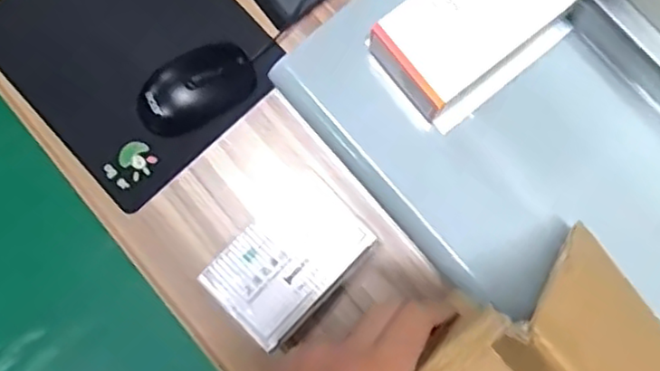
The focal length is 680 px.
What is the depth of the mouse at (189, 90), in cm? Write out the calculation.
Endpoints: (141, 120), (249, 58)
True span ~ 11.3 cm
Span in the image = sqrt((249 - 141)**2 + (120 - 58)**2) = 125 px
Depth = focal length * true span / span in the image = 680 * 11.3 / 125 = 61.5 cm
